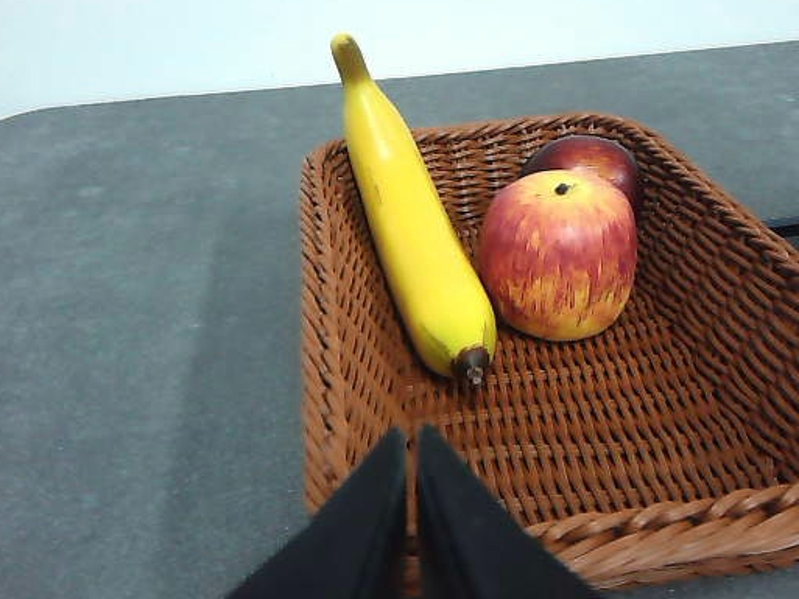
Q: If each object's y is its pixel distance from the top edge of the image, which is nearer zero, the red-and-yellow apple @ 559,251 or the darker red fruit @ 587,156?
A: The darker red fruit
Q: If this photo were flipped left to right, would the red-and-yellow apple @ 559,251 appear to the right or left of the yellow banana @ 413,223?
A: Left
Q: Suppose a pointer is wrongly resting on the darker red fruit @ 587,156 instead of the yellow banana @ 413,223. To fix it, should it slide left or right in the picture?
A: Left
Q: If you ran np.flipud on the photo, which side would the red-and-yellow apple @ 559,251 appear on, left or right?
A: Right
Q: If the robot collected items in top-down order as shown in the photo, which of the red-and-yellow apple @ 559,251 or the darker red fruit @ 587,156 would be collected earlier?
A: The darker red fruit
